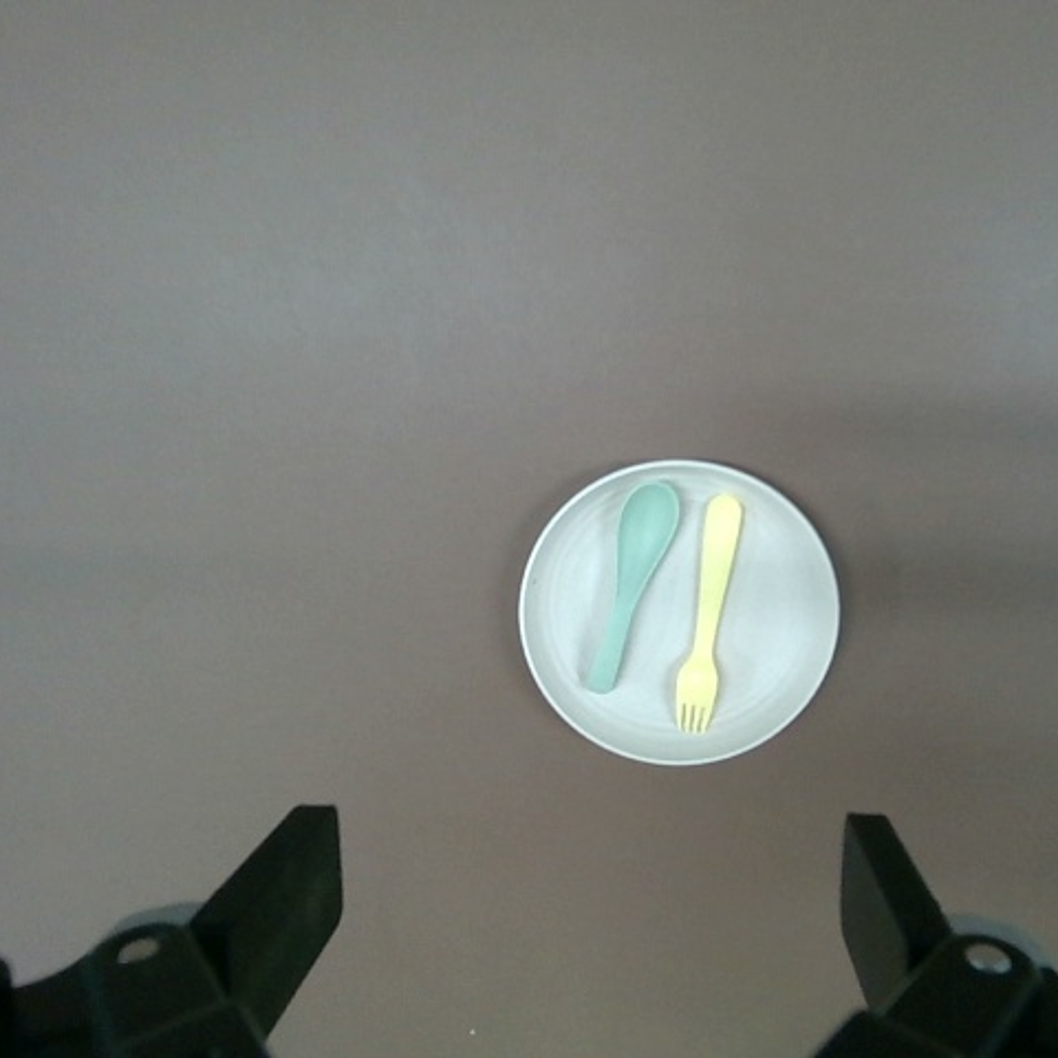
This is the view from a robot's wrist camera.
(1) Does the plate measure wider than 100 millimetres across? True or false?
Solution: true
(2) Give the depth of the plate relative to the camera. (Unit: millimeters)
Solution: 551
